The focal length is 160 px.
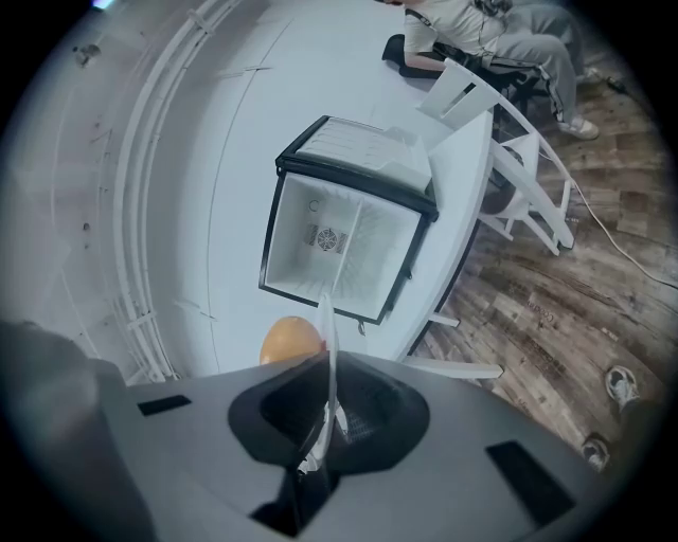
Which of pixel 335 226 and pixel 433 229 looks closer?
pixel 433 229

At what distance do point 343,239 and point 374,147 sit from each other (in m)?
0.368

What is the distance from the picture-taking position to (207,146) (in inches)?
36.86

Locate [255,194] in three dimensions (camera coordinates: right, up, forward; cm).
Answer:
(-59.1, 58.2, 105.6)

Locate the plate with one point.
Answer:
[327,323]

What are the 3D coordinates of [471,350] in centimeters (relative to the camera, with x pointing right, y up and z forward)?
(84.4, -48.7, 75.1)

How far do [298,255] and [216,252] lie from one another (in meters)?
1.033

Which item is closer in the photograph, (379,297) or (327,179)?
(327,179)

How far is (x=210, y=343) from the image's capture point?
1.579 m

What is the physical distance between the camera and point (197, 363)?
5.780 feet

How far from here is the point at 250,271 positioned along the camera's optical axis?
125.2 cm

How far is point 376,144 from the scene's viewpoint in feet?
1.522

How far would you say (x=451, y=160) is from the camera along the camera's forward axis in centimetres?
36.1

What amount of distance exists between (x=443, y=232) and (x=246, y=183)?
51.08 inches

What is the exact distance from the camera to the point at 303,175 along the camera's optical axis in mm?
416

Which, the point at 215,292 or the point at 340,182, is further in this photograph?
the point at 215,292

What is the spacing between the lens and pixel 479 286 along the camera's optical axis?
0.856m

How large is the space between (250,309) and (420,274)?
1.429 meters

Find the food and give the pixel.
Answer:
[291, 341]
